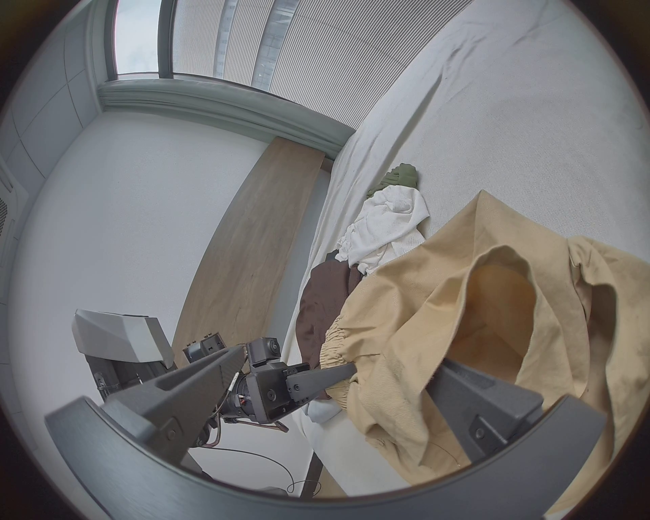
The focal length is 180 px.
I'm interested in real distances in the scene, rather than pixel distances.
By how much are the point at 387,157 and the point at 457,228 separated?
0.373 meters

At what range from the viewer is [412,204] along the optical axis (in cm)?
26.6

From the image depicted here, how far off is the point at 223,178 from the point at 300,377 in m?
1.138

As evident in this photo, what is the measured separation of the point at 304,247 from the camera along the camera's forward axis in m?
0.927

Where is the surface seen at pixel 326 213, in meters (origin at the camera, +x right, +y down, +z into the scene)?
(0.014, -0.220, 0.800)

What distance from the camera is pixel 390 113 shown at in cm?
51.5

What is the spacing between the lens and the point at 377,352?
5.13 inches

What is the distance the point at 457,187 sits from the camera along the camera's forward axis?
0.674 ft

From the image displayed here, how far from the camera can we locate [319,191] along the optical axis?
1119mm

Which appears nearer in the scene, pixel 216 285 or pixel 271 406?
pixel 271 406

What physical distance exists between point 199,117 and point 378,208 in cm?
154.8

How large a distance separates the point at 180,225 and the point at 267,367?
3.069 ft

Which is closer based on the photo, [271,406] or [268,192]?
[271,406]

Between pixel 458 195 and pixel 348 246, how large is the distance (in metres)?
0.264

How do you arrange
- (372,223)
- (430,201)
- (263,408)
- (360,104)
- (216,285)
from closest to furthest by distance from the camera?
(263,408)
(430,201)
(372,223)
(216,285)
(360,104)

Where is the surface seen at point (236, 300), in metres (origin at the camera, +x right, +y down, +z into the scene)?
(-0.385, 0.177, 0.712)

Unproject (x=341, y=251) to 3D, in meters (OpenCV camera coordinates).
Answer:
(0.047, -0.024, 0.464)

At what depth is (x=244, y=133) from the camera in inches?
42.08

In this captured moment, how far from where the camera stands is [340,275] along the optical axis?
370mm

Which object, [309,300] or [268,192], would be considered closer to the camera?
[309,300]

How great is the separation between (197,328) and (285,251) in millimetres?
539

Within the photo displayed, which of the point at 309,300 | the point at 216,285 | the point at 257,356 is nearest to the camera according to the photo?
the point at 257,356

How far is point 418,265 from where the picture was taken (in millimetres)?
175
